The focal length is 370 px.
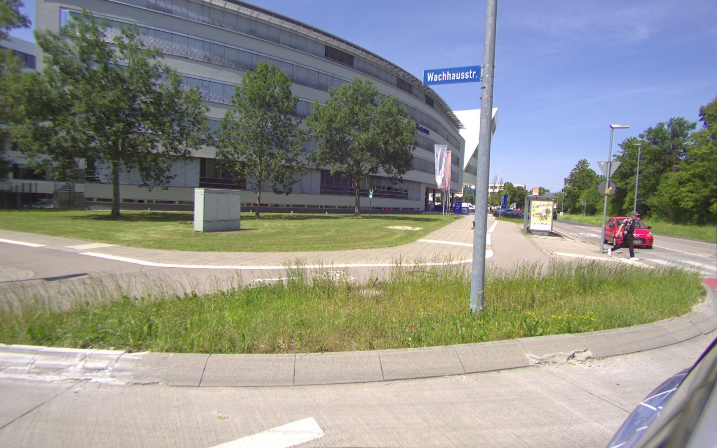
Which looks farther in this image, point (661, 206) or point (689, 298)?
point (661, 206)

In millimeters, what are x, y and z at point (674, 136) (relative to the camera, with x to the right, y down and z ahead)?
(52755, -13211, 60931)

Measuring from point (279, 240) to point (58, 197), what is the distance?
30602 millimetres

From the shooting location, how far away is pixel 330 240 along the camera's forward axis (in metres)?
13.0

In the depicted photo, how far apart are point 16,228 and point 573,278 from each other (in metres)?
18.6

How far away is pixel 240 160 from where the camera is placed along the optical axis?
28.2 metres

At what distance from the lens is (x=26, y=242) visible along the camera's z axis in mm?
10960

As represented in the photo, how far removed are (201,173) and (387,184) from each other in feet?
77.4

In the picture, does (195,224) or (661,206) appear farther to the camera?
(661,206)

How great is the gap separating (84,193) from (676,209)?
7457 cm

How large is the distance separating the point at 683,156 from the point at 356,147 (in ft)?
209

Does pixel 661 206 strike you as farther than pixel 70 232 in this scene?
Yes

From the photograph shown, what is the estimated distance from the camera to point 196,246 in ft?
35.1

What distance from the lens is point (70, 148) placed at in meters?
20.2

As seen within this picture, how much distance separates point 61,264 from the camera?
791 centimetres

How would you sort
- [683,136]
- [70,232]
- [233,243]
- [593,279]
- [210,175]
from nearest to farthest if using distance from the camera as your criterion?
[593,279]
[233,243]
[70,232]
[210,175]
[683,136]

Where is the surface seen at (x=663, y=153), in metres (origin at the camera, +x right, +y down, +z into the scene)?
(51.47, -10.61, 61.53)

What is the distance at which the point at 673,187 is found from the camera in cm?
5184

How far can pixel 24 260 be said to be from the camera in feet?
27.3

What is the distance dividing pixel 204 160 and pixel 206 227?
70.4 ft

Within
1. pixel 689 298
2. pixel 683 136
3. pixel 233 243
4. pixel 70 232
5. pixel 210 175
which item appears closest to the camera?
pixel 689 298

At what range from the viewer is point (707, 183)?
45512mm

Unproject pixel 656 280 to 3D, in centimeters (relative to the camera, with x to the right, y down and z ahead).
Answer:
(542, 105, 664)
